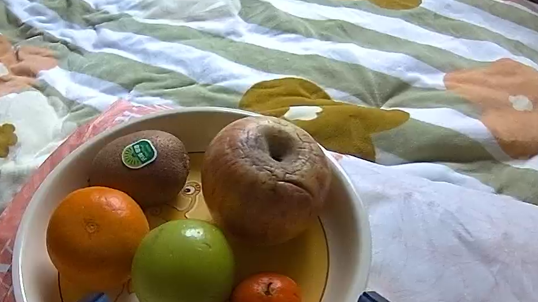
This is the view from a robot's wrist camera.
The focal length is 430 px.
The brown wrinkled fruit located at (264, 171) measures 6.7 centimeters across.
As the crow flies, the brown wrinkled fruit located at (264, 171) to the flowered quilt located at (24, 25) is 88.3 centimeters.
Seen from the camera, the brown wrinkled fruit located at (264, 171) lies at a depth of 21.4 centimeters.
The segment joining the orange located at (95, 230) and the kiwi located at (153, 183) has a length of 5.6 centimeters.
